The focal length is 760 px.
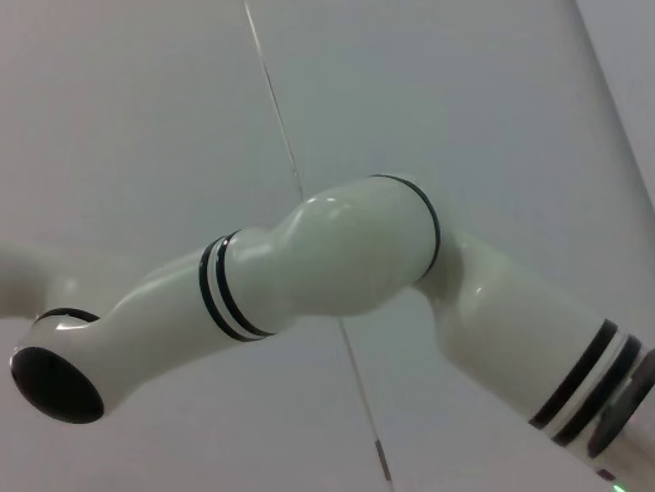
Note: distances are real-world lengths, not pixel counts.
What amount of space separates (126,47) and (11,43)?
0.121 metres

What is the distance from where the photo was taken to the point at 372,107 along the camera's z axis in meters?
0.849

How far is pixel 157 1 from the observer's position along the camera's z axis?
2.772 ft

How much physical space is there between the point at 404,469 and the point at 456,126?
0.379 m

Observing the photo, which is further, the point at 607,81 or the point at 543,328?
the point at 607,81

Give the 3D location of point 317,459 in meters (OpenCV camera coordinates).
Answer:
(-0.011, 0.231, 0.826)

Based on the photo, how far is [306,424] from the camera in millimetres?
828

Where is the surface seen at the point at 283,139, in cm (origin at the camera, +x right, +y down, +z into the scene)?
(-4.9, -11.8, 84.3)

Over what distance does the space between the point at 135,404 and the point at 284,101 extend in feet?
1.208

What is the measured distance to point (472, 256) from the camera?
16.70 inches

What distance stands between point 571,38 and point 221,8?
0.385 meters

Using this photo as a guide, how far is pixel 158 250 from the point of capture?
0.833 m

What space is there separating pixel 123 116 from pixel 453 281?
21.00 inches

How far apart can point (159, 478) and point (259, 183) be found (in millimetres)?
336

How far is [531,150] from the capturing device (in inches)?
33.38

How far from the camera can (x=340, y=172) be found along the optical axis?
847 mm

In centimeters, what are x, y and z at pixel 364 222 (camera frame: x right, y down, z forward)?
(1.9, -1.2, 39.2)

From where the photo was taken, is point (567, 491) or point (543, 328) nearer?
point (543, 328)

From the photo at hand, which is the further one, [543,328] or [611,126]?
[611,126]

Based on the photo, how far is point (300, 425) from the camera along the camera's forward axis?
82.8 cm

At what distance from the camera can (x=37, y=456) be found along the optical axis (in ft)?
2.717
